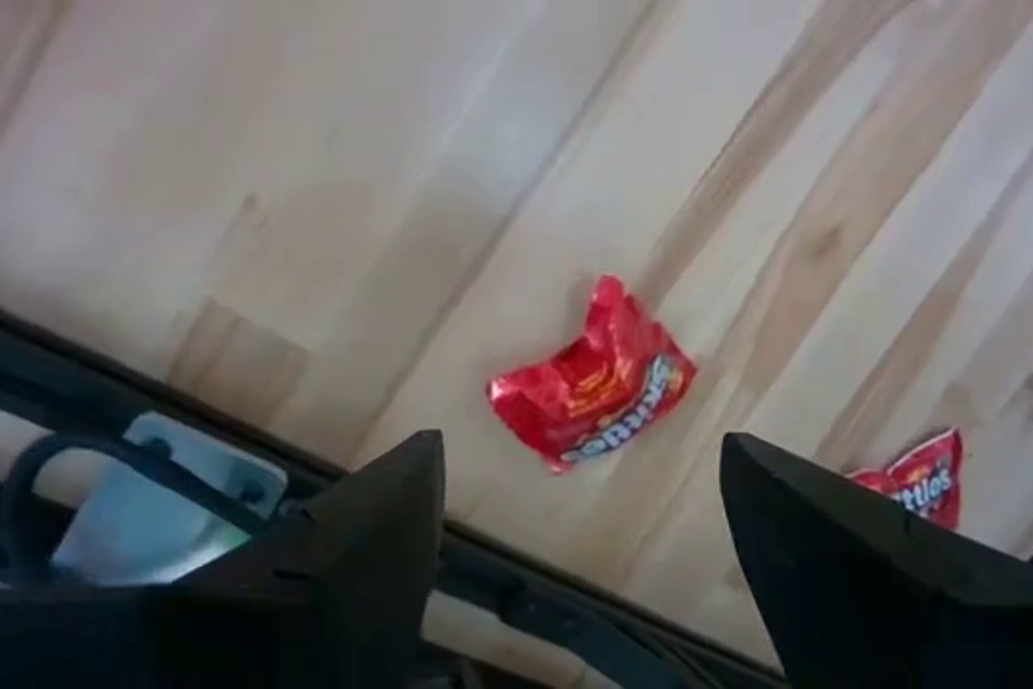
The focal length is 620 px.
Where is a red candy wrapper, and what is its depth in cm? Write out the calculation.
Position in the image: (576, 402)
Edges: (527, 444), (657, 323)
Span in pixels = √((657 − 527)² + (444 − 323)²) = 178 px
True span ≈ 6.8 cm
Depth = focal length × true span ÷ span in pixels = 620 × 6.8 ÷ 178 = 23.7 cm
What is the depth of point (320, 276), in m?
0.21
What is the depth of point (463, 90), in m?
0.21
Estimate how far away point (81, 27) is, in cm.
17.7
